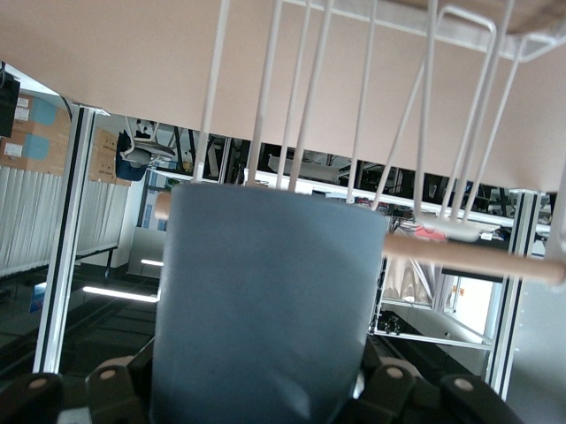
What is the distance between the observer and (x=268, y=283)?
0.10 m

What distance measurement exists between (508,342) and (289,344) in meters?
1.04

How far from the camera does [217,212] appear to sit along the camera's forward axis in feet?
0.34

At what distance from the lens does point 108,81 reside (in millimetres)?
567

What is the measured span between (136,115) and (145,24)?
0.50 m

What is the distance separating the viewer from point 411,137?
0.59 metres

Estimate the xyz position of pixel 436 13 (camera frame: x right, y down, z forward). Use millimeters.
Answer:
(105, -141, 237)

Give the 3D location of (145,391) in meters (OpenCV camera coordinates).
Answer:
(-0.047, 0.059, 0.115)

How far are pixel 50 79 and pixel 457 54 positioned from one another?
665 millimetres

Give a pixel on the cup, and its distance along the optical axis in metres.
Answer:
(265, 299), 0.100 metres

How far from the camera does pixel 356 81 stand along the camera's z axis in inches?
15.65

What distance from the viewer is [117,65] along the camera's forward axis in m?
0.48

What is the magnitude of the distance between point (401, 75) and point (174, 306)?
0.35 m

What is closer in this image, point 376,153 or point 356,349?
point 356,349

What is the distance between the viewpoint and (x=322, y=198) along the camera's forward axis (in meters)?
0.10

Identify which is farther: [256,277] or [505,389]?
[505,389]

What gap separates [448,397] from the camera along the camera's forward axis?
100 millimetres

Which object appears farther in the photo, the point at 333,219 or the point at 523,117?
the point at 523,117
